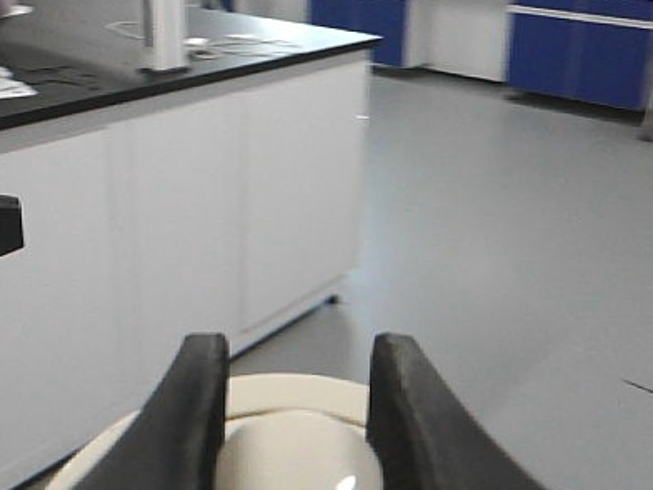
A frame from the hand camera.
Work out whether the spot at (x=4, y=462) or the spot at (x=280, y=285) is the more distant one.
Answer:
The spot at (x=280, y=285), I'd say.
